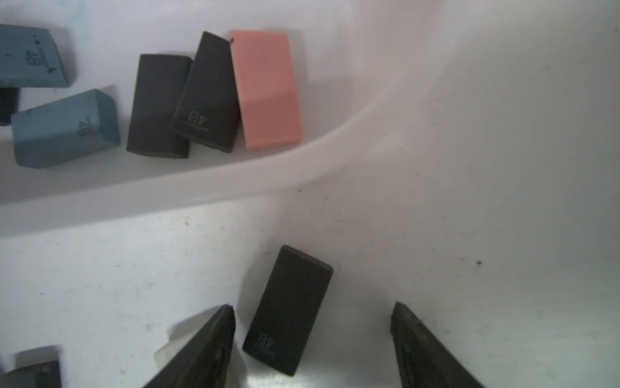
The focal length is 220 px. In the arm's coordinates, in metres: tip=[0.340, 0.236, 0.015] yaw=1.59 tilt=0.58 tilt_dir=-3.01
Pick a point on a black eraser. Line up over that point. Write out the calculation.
Black eraser: at (288, 302)
Going straight down, the gripper lands at: (312, 316)
Gap right in the image ≈ -0.010 m
Gap up in the image ≈ 0.006 m
Image right, in the arm's axes = (cos(yaw), sin(yaw)) = (cos(1.59), sin(1.59)) = (-0.019, 1.000)
Image up, in the arm's axes = (-sin(yaw), cos(yaw)) = (-1.000, -0.019)
Move = gap right × image right + gap up × image up = -0.010 × (-0.019, 1.000) + 0.006 × (-1.000, -0.019) = (-0.006, -0.010) m
Target = tip + move = (0.340, 0.236) + (-0.006, -0.010) = (0.334, 0.226) m
Length of the move = √((-0.006)² + (-0.010)²) = 0.012 m
Lined up before moving (within 0.02 m)? 0.012 < 0.02, so yes
